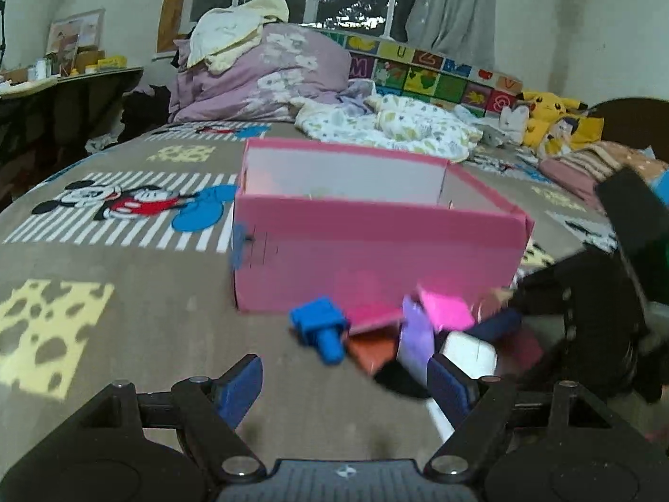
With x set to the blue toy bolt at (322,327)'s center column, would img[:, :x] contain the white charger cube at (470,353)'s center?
no
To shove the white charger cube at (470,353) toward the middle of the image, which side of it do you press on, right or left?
right
